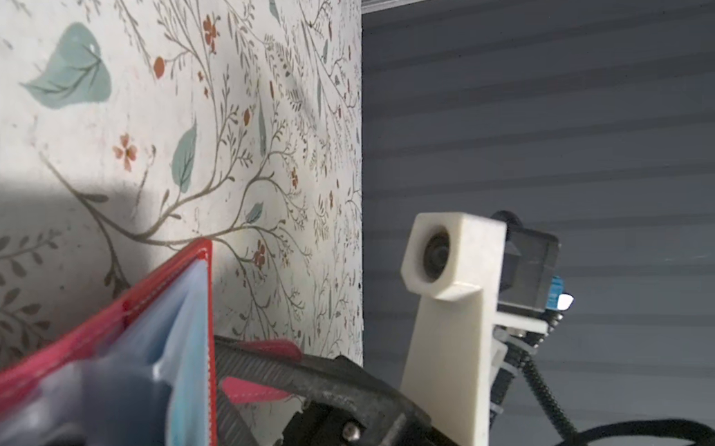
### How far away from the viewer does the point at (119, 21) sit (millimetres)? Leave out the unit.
136

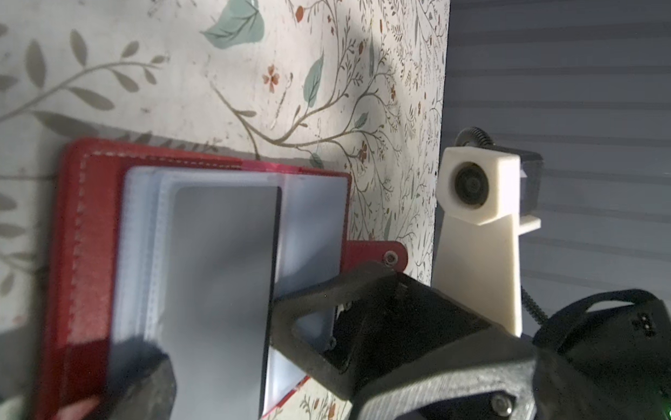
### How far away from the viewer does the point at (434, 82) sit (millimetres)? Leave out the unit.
519

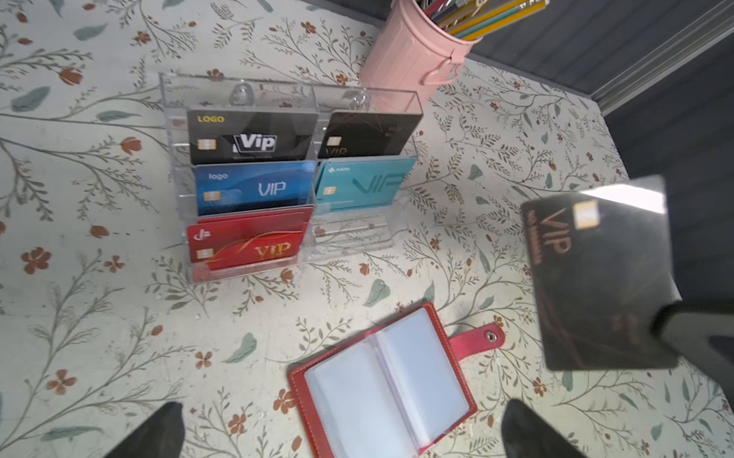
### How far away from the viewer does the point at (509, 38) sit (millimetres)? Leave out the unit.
577

